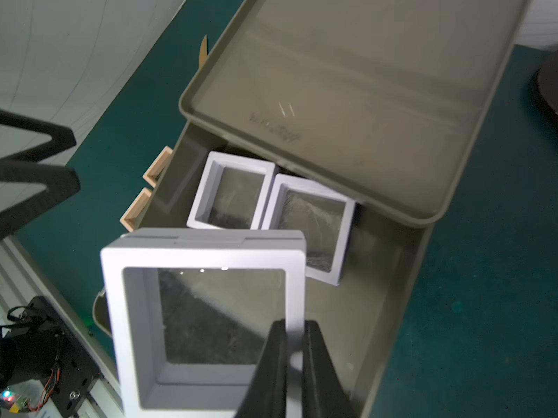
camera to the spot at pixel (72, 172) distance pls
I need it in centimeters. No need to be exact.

15 centimeters

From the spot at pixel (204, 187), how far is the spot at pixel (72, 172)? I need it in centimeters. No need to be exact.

9 centimeters

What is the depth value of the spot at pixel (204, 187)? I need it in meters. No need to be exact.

0.21 meters

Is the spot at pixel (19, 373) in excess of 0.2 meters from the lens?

yes

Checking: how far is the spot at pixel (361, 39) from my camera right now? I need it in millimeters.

178 millimeters

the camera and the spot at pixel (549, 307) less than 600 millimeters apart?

yes

